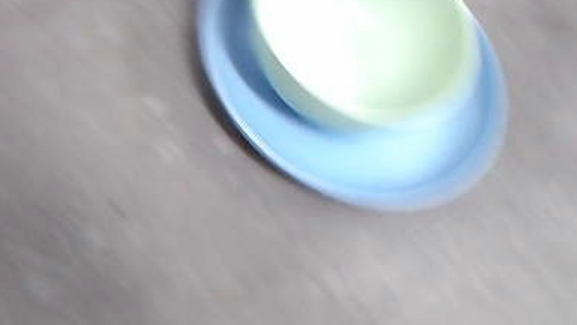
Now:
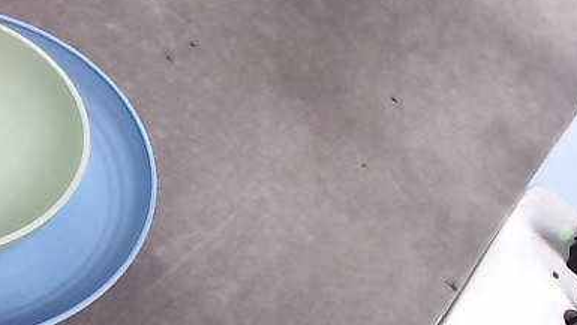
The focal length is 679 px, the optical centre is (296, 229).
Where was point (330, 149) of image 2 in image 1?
[523, 194]
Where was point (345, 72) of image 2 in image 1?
[552, 112]
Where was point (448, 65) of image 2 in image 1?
out of view
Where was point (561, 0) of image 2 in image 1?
out of view
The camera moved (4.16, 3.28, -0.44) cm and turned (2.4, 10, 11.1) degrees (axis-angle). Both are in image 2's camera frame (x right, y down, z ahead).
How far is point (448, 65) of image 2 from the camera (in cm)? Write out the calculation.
Same point in image 1: out of view, so can't triangulate
Depth ≈ 60.1 cm
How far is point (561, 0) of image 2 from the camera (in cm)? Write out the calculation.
Same point in image 1: out of view, so can't triangulate
Depth ≈ 74.4 cm
